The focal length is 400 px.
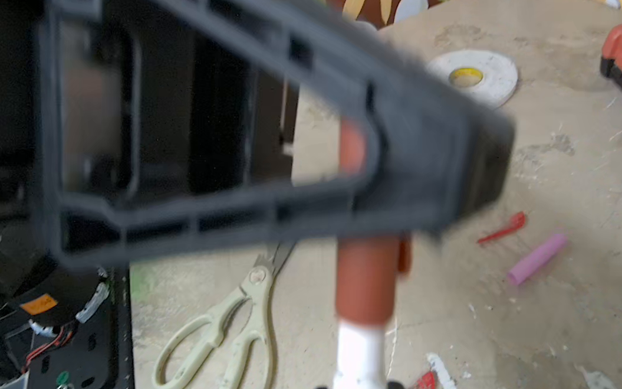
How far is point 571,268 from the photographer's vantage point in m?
0.310

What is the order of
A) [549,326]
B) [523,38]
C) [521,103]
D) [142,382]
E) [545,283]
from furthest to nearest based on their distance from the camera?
1. [523,38]
2. [521,103]
3. [142,382]
4. [545,283]
5. [549,326]

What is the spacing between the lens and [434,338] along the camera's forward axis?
0.998 feet

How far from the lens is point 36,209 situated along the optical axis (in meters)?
0.091

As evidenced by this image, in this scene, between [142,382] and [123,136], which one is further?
[142,382]

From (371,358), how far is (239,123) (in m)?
0.058

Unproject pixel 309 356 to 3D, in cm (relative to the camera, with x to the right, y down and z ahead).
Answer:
(0.0, 12.0, 32.2)

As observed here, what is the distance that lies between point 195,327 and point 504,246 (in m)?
0.279

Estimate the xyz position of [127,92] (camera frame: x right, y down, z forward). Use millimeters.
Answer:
(-35, -19, 81)

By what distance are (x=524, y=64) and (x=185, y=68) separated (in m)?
0.526

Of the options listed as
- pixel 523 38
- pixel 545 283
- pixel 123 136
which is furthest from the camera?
pixel 523 38

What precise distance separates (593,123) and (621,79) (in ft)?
0.199

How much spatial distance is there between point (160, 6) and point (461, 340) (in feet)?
0.978

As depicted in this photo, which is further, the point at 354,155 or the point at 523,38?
the point at 523,38

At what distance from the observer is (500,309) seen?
304 millimetres

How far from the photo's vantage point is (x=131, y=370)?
1.180 feet

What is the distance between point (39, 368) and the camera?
0.367 metres

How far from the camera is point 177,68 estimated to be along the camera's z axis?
81mm

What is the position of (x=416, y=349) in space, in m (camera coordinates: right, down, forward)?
(0.082, 0.111, 0.303)

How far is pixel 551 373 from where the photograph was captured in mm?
268

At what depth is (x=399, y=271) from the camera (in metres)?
0.072

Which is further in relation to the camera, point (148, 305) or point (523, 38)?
point (523, 38)
